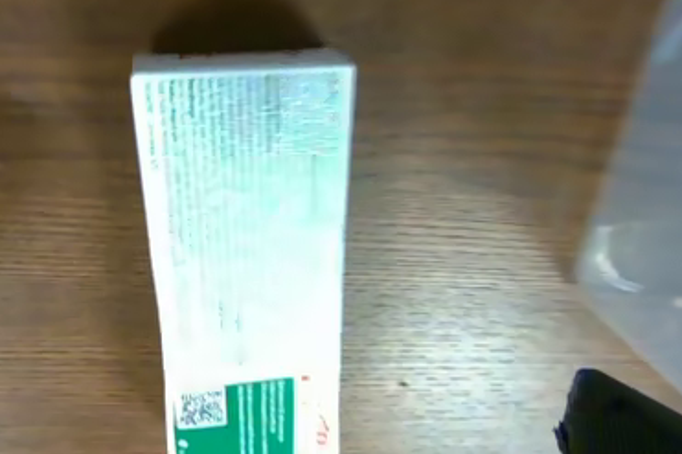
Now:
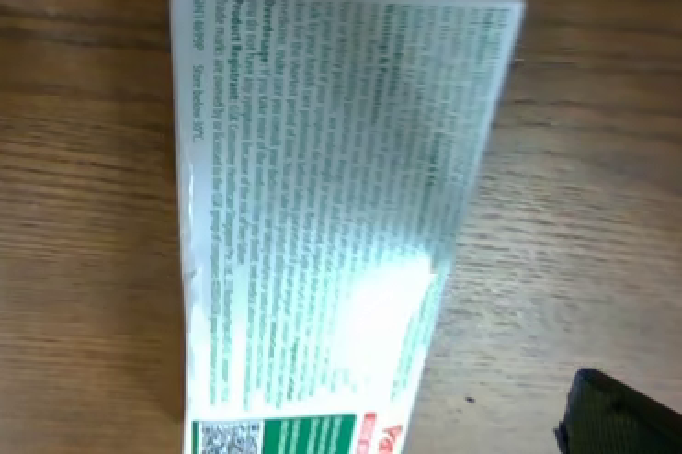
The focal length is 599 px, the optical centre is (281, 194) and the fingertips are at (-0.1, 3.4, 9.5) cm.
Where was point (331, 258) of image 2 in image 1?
[255, 251]
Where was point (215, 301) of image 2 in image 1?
[176, 287]
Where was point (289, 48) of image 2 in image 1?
[207, 107]
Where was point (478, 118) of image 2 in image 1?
[338, 143]
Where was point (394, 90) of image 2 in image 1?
[278, 129]
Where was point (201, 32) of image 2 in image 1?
[151, 102]
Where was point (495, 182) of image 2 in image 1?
[384, 198]
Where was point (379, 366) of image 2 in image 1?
[305, 334]
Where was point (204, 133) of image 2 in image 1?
[159, 165]
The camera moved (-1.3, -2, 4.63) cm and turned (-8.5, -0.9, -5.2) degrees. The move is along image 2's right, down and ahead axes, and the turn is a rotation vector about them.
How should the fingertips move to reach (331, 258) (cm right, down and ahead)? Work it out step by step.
In image 1: (255, 251)
Lens distortion: small
Corrected for the turn = (255, 251) rotated by (8.5, 0.9, 5.2) degrees = (263, 160)
Parallax in y = 160 - 258 = -98 px
Pixels from centre = 160 - 194 = -34 px
Depth = (focal length * move down - pixels from centre * move ahead) / parallax = (599 * (-2) - (-34) * 4.63) / (-98) = (-1198 - (-157.42)) / (-98) = -1040.58 / (-98) = 10.6 cm
Right of the camera = (x - centre x) * depth / focal length = (331 - 281) * 10.6 / 599 = 0.9 cm
Down from the camera = (y - centre y) * depth / focal length = (258 - 194) * 10.6 / 599 = 1.1 cm
From the fingertips = (right, down, depth) - fingertips = (0.9, 1.1, 10.6) - (-0.1, 3.4, 9.5) = (1.0, -2.3, 1.1) cm
If I closed now, would that point be between the fingertips? no
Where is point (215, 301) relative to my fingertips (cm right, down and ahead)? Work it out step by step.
In image 1: (176, 287)
Lens distortion: small
Corrected for the turn = (176, 287) rotated by (8.5, 0.9, 5.2) degrees = (183, 188)
Parallax in y = 188 - 301 = -113 px
Pixels from centre = 188 - 194 = -6 px
Depth = (focal length * move down - pixels from centre * move ahead) / parallax = (599 * (-2) - (-6) * 4.63) / (-113) = (-1198 - (-27.78)) / (-113) = -1170.22 / (-113) = 10.4 cm
Right of the camera = (x - centre x) * depth / focal length = (215 - 281) * 10.4 / 599 = -1.1 cm
Down from the camera = (y - centre y) * depth / focal length = (301 - 194) * 10.4 / 599 = 1.9 cm
From the fingertips = (right, down, depth) - fingertips = (-1.1, 1.9, 10.4) - (-0.1, 3.4, 9.5) = (-1.0, -1.5, 0.9) cm
If I closed now, would that point be between the fingertips? maybe
